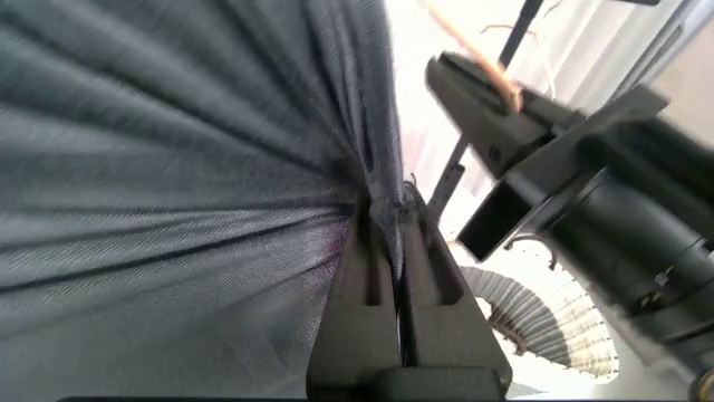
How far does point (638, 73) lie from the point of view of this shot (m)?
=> 1.404
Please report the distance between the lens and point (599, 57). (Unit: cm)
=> 143.7
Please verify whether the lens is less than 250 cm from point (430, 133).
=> yep
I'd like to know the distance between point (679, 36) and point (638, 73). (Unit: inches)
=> 6.5
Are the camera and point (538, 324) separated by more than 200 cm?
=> nope
